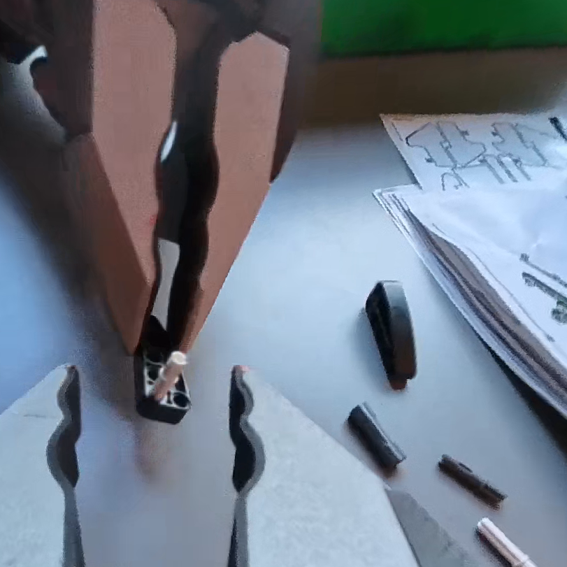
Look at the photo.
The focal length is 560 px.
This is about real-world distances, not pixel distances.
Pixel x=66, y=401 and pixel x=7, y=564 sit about 4.7 centimetres from each other.
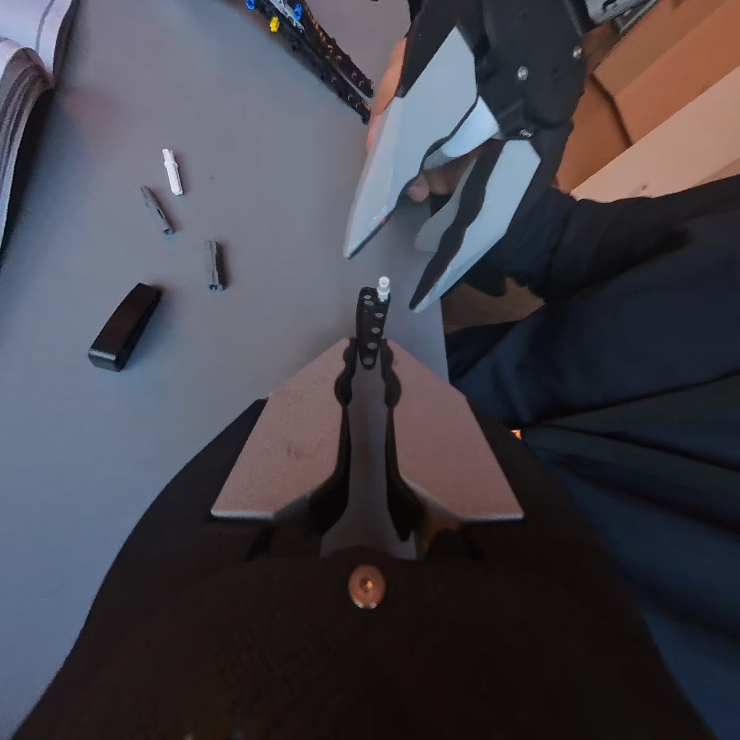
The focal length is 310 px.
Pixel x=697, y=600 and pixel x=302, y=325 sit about 24.4 centimetres from each other.
